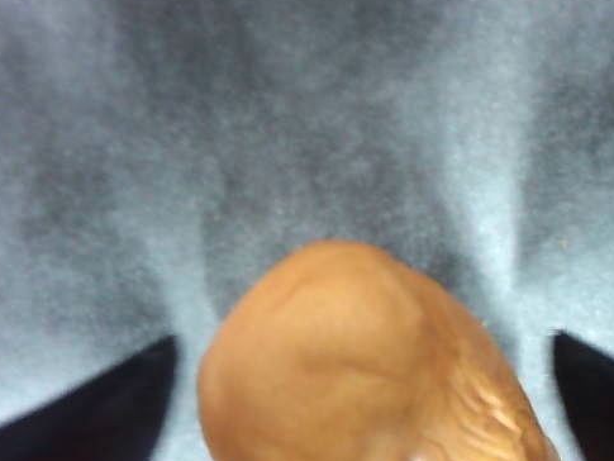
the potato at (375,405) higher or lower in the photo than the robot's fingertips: lower
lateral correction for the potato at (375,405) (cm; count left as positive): -0.2
